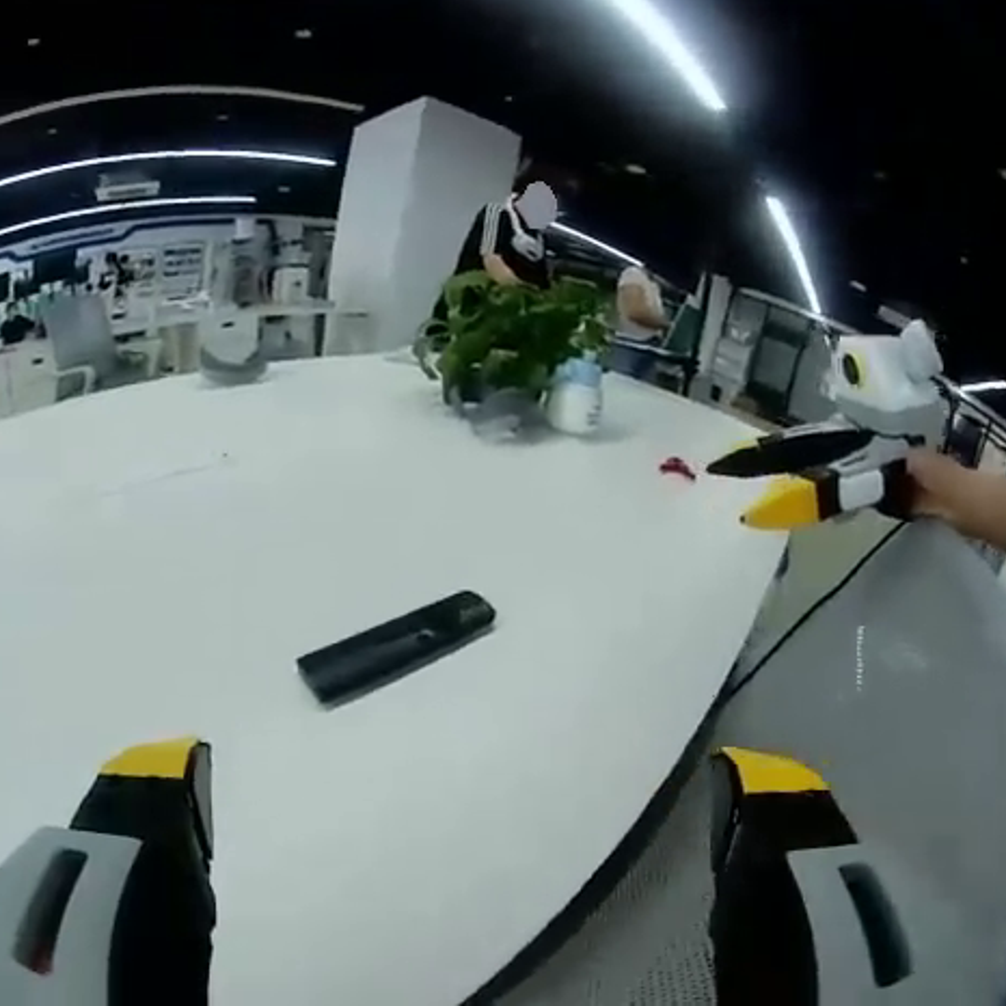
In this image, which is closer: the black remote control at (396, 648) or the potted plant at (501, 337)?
The black remote control.
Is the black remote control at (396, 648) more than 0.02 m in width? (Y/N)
Y.
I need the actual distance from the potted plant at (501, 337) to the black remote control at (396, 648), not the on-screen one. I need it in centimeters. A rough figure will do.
63 cm.
